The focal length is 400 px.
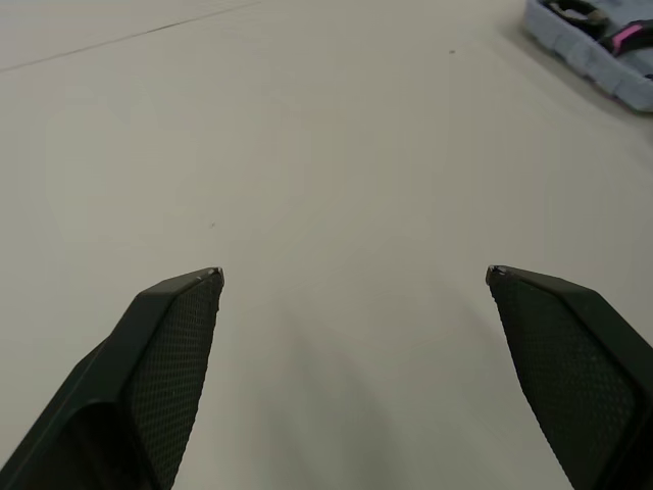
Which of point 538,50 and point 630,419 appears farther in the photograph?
point 538,50

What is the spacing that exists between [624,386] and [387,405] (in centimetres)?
9.2

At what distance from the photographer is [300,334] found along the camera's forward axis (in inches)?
6.05

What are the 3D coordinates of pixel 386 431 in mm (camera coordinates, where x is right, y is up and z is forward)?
(20, -62, 134)

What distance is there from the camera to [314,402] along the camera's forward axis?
0.14 m

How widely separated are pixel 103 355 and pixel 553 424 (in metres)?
0.08

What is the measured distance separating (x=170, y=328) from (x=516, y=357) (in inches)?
2.90

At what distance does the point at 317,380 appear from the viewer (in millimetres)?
145

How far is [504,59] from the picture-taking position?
10.41 inches

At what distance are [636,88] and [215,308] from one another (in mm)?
279

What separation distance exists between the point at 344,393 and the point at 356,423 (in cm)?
1.1

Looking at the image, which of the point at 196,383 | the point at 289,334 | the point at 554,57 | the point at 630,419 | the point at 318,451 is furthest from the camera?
the point at 554,57

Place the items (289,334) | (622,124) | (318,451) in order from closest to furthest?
(318,451), (289,334), (622,124)

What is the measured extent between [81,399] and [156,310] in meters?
0.02

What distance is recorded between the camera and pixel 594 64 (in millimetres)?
253

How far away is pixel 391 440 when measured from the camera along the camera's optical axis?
0.13 m

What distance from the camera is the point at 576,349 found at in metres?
0.07

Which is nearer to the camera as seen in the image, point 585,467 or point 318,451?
point 585,467

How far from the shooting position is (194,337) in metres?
0.08

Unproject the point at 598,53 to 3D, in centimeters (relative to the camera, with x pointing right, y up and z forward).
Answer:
(17.2, 12.2, 25.1)

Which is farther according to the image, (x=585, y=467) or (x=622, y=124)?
(x=622, y=124)

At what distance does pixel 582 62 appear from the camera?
0.26 metres

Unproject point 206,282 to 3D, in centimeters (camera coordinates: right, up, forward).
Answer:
(-2.7, -0.8, 9.1)
